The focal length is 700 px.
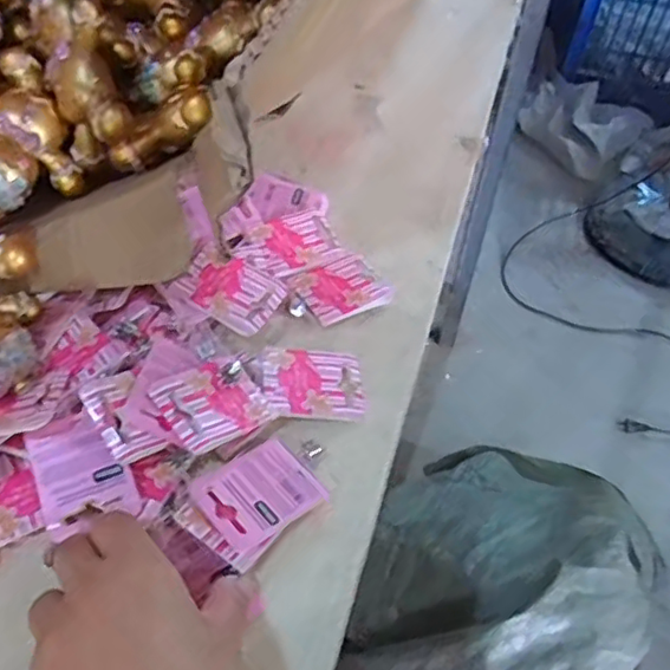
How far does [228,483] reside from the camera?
36.2 centimetres

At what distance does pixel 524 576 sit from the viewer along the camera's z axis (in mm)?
811

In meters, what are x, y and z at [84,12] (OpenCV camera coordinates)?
(-0.143, -0.184, 0.396)

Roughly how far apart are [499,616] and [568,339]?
105.6 cm

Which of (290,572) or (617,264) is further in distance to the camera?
(617,264)

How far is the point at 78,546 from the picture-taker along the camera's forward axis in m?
0.31

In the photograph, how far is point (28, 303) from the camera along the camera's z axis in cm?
40.5

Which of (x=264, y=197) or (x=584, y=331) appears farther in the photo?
(x=584, y=331)

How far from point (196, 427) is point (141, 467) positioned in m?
0.04

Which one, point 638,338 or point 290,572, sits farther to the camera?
point 638,338

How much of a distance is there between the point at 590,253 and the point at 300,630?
1955mm

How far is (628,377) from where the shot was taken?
5.414 feet

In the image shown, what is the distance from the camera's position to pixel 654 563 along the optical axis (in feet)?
3.42

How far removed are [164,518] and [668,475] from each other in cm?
147.7

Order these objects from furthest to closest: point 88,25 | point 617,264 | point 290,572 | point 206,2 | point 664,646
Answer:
point 617,264
point 664,646
point 206,2
point 88,25
point 290,572

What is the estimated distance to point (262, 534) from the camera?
34.6 cm

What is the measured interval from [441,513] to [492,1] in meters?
0.65

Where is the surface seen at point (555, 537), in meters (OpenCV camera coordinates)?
(0.275, 0.253, 0.886)

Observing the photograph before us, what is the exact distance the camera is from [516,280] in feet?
6.18

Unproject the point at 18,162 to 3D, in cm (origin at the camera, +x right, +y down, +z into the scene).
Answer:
(-18.8, -10.2, 40.9)

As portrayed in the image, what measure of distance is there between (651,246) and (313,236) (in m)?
1.99

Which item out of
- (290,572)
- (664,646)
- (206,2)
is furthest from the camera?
(664,646)

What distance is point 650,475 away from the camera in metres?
1.56
